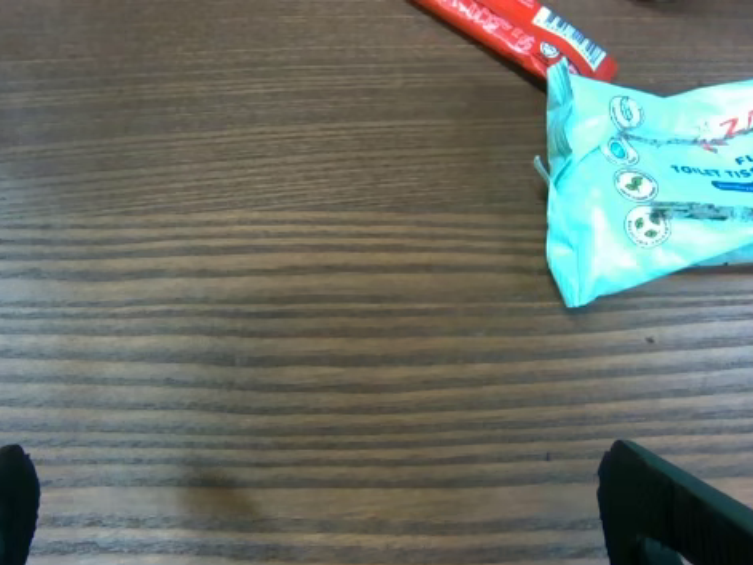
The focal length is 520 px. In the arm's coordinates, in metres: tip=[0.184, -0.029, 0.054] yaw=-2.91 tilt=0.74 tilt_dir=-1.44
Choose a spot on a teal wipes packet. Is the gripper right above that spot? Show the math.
Teal wipes packet: at (697, 173)
Where the gripper would land: (307, 459)
Offset right in the picture ≈ 0.130 m
Offset up in the picture ≈ 0.093 m
Picture right, in the arm's axes = (cos(yaw), sin(yaw)) = (cos(-2.91), sin(-2.91)) = (-0.973, -0.230)
Picture up, in the arm's axes = (-sin(yaw), cos(yaw)) = (0.230, -0.973)
Move = offset right × picture right + offset up × picture up = 0.130 × (-0.973, -0.230) + 0.093 × (0.230, -0.973) = (-0.105, -0.120) m
Goal = tip + move = (0.184, -0.029) + (-0.105, -0.120) = (0.079, -0.149) m
Length of the move = √((-0.105)² + (-0.120)²) = 0.159 m
Lined up (within 0.02 m)? 0.159 ≥ 0.02, so no
